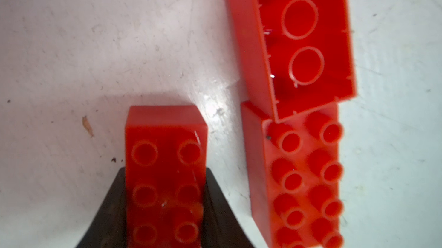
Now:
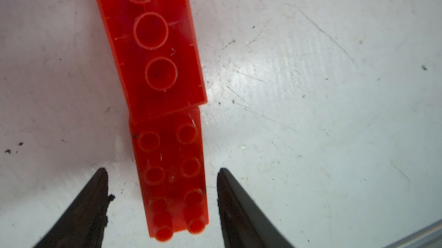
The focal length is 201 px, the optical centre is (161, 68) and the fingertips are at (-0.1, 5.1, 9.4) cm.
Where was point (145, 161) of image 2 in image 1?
[284, 166]
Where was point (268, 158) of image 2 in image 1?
[386, 163]
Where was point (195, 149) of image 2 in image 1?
[336, 151]
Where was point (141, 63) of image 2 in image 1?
[286, 54]
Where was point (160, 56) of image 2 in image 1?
[306, 46]
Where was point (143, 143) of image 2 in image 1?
[284, 144]
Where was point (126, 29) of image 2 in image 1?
[268, 18]
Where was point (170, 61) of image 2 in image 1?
[316, 51]
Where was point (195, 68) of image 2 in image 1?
[346, 58]
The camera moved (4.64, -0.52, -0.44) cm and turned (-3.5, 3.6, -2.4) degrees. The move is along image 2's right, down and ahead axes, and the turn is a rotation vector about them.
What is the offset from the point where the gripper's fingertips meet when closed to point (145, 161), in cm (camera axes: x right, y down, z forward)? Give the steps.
In image 1: (284, 166)
Lens distortion: small
Without the rotation = (284, 166) rotated by (3.5, -3.6, 2.4) degrees = (261, 153)
Shift in x = 261 - 145 = 116 px
Pixels from centre = 261 - 161 = 100 px
Depth = (focal length * move right - pixels from centre * move ahead) / shift = (201 * 4.64 - 100 * (-0.44)) / 116 = (932.64 - (-44)) / 116 = 976.64 / 116 = 8.4 cm
Right of the camera ≈ -0.7 cm
Down from the camera ≈ 3.7 cm
Offset = (right, down, depth) - fingertips = (-0.7, 3.7, 8.4) - (-0.1, 5.1, 9.4) = (-0.6, -1.4, -1.0) cm
If I closed now, would that point be between the fingertips? maybe
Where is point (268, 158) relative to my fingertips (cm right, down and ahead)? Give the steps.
In image 1: (386, 163)
Lens distortion: small
Without the rotation = (386, 163) rotated by (3.5, -3.6, 2.4) degrees = (351, 151)
Shift in x = 351 - 268 = 83 px
Pixels from centre = 351 - 161 = 190 px
Depth = (focal length * move right - pixels from centre * move ahead) / shift = (201 * 4.64 - 190 * (-0.44)) / 83 = (932.64 - (-83.6)) / 83 = 1016.24 / 83 = 12.2 cm
Right of the camera ≈ 6.5 cm
Down from the camera ≈ 5.2 cm
Offset = (right, down, depth) - fingertips = (6.5, 5.2, 12.2) - (-0.1, 5.1, 9.4) = (6.6, 0.1, 2.8) cm
If I closed now, would that point be between the fingertips? no
